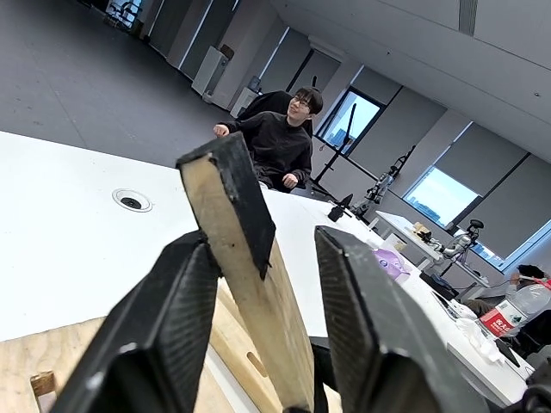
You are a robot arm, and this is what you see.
Which object lies further away from the lens, point (135, 182) or point (473, 318)?
Answer: point (473, 318)
Which object lies further away from the lens, point (90, 160) or point (219, 372)?
Answer: point (90, 160)
Which object lies further away from the lens, point (97, 341) or point (64, 184)?
Answer: point (64, 184)
What distance separates point (219, 372) from point (97, 341)? A rough figure will do.
Answer: 239 mm
